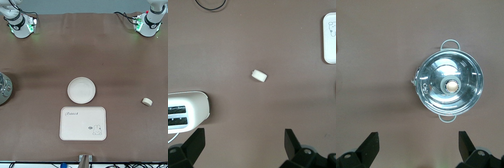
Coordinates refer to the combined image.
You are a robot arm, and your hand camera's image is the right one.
1. What depth does the camera see the spot at (370, 82) at? Answer in inches. A rough figure will do. Answer in JSON.
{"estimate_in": 25}
2. What depth does the camera see the spot at (364, 135) at? Answer in inches. A rough figure will do. Answer in JSON.
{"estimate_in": 27}
3. What depth does the camera see the spot at (405, 113) at? Answer in inches. A rough figure will do. Answer in JSON.
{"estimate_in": 26}
4. What depth does the camera see the spot at (369, 72) at? Answer in inches. A rough figure will do. Answer in JSON.
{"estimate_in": 25}
5. What depth does the camera see the spot at (398, 54) at? Answer in inches. A rough figure will do. Answer in JSON.
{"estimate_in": 24}
